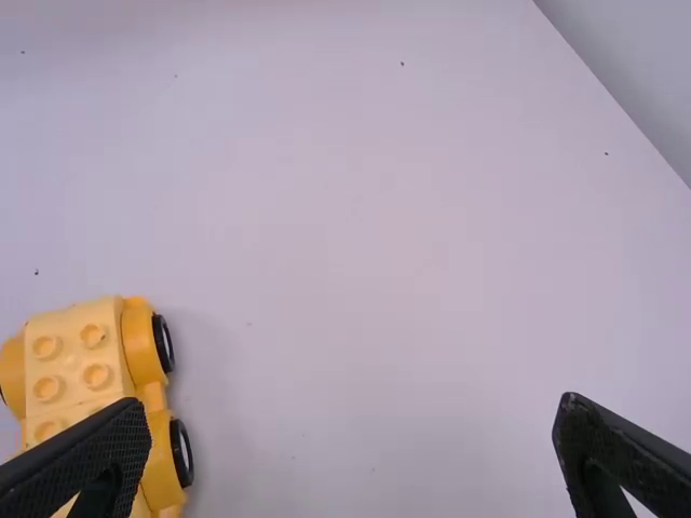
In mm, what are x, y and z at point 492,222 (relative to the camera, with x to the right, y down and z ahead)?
(95, -27, 275)

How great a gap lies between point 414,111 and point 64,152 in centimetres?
23.2

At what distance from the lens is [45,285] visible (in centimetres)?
20.9

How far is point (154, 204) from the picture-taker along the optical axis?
0.791 feet

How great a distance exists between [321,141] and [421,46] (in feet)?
0.483

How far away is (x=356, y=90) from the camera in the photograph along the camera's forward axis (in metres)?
0.315

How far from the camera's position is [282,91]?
30.2 cm

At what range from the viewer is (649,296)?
26.8 cm

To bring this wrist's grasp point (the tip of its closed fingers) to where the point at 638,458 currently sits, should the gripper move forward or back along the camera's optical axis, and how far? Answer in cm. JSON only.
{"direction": "back", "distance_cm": 2.7}

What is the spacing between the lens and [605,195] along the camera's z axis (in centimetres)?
30.6

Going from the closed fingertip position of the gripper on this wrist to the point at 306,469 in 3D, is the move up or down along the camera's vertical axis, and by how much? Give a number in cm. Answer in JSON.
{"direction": "down", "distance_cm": 5.7}

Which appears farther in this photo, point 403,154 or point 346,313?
point 403,154

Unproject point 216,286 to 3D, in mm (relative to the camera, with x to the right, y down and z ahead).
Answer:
(-69, 12, 224)

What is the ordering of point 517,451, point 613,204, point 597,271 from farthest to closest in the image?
point 613,204 > point 597,271 > point 517,451

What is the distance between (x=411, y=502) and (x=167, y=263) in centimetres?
16.8

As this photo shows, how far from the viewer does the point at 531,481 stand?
0.661ft

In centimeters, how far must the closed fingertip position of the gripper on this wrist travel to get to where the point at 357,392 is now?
11.7

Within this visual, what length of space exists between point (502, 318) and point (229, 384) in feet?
0.501

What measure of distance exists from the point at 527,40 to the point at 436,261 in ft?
0.890

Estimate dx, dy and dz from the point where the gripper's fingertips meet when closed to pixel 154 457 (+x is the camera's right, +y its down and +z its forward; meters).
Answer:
(-0.071, 0.036, 0.060)

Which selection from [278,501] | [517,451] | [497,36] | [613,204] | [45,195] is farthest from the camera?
[497,36]

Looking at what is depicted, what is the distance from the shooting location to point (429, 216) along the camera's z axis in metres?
0.269

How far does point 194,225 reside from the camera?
0.784 feet

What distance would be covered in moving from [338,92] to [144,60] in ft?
0.454

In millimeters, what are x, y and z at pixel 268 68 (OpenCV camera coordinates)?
(-58, -144, 311)

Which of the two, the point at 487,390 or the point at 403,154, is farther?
the point at 403,154
